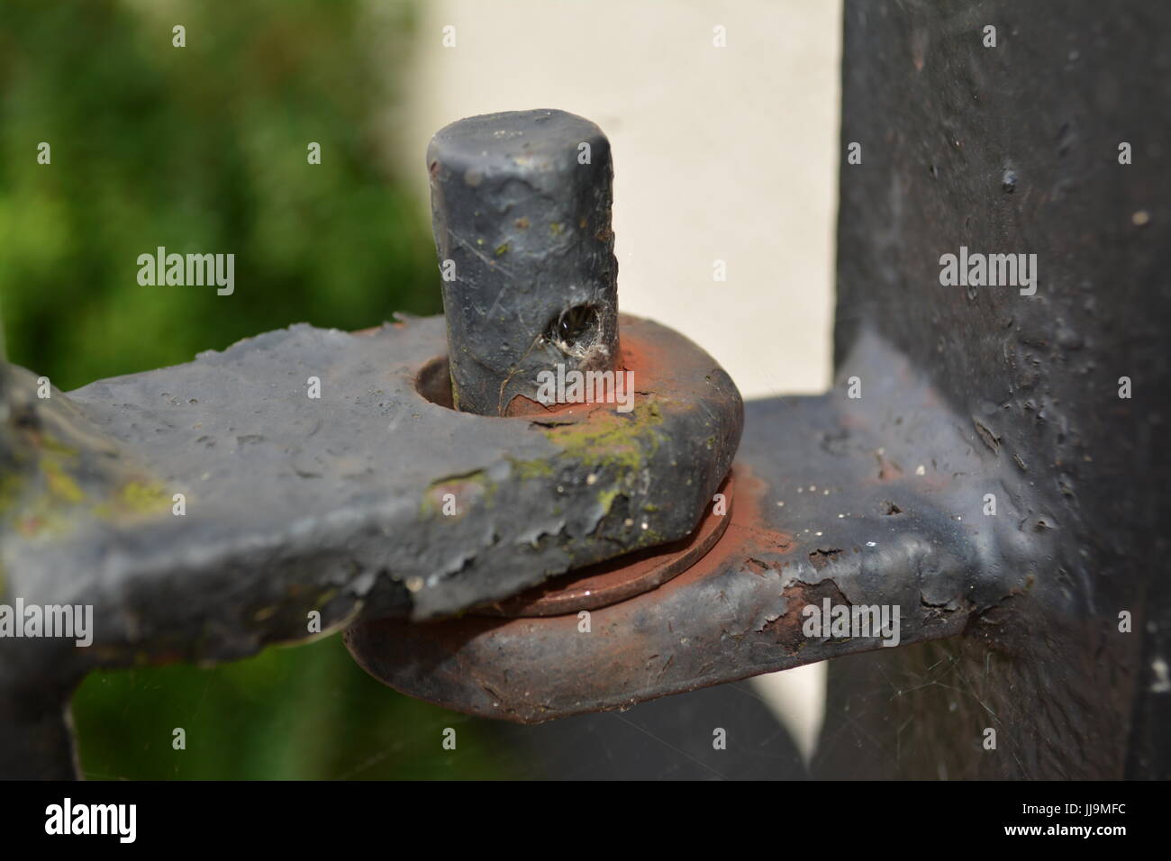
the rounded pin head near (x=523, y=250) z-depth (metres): 0.184
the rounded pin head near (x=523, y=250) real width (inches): 0.7
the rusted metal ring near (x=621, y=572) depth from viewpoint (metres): 0.189
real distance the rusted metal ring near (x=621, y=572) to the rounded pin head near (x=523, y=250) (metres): 0.036
